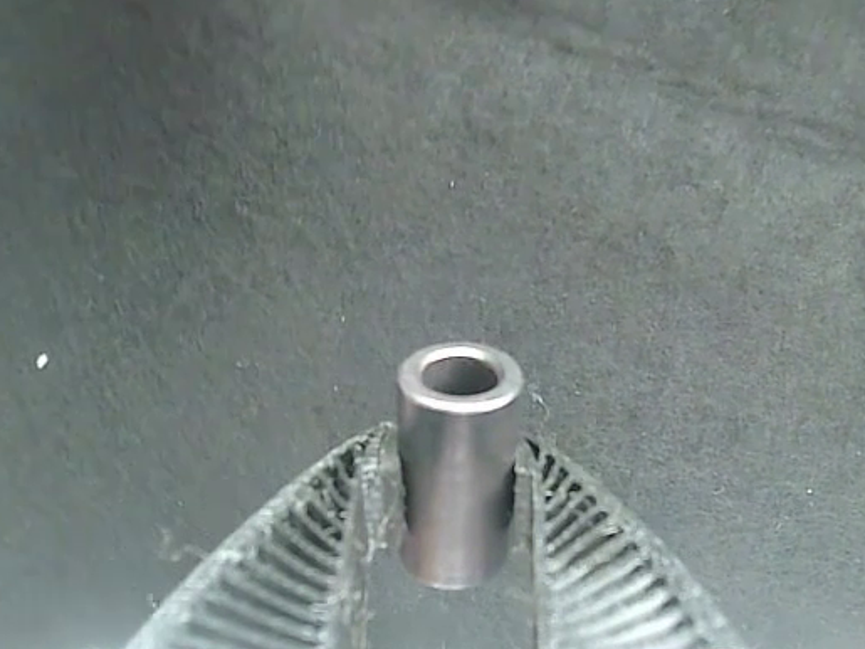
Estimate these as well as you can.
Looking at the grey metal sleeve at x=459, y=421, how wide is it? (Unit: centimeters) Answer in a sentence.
The estimated width of the grey metal sleeve at x=459, y=421 is 1.8cm.
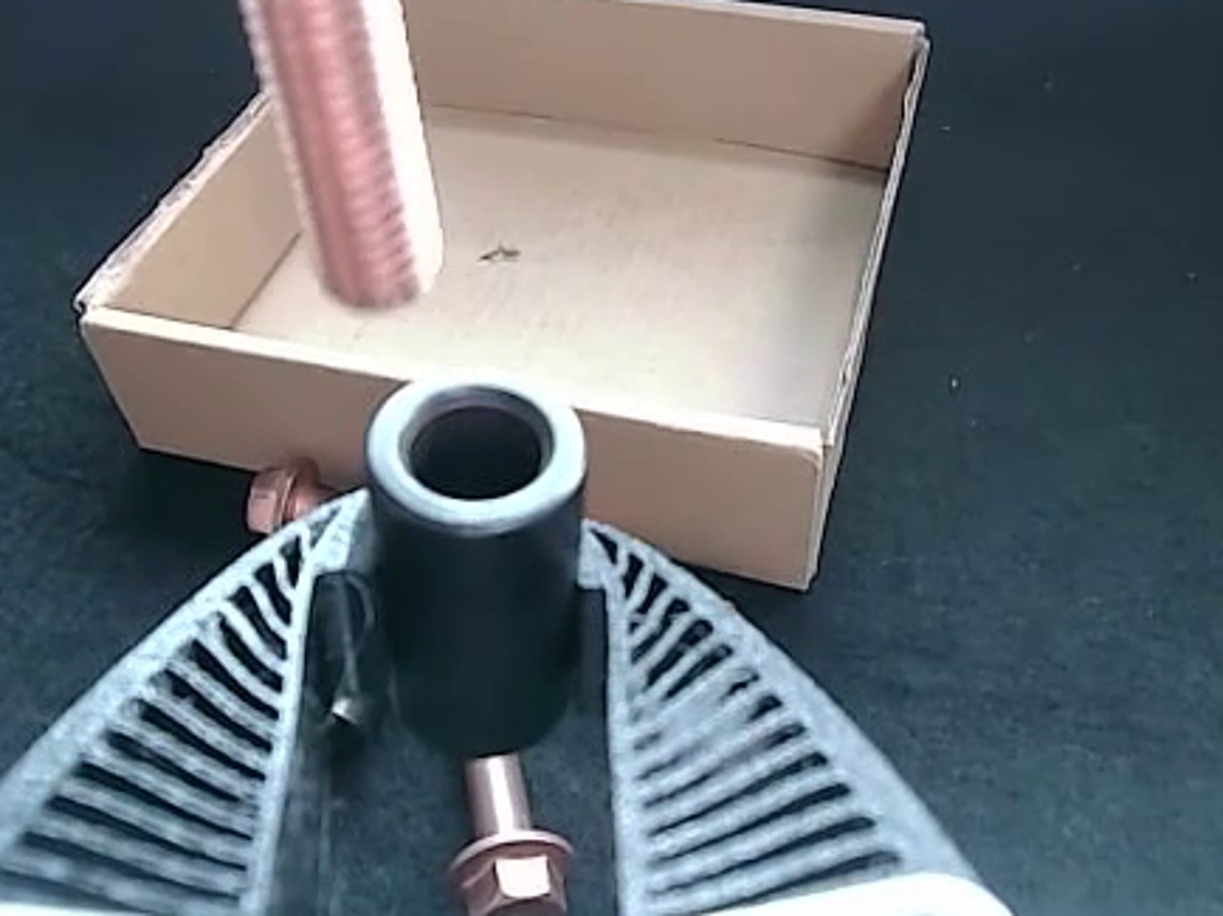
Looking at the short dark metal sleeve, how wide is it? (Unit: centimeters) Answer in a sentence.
The estimated width of the short dark metal sleeve is 1.9cm.
